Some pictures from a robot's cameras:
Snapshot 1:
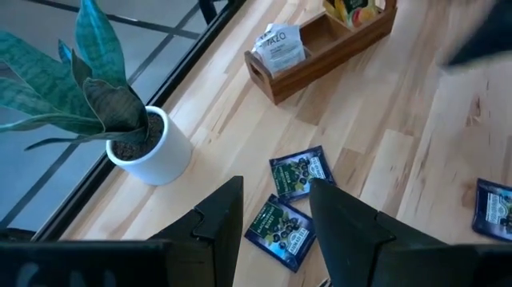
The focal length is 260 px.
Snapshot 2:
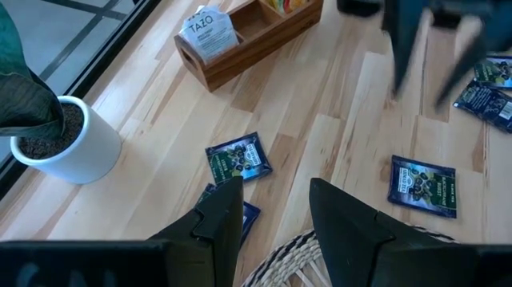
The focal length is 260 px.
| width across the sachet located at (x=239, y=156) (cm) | 7.4 |
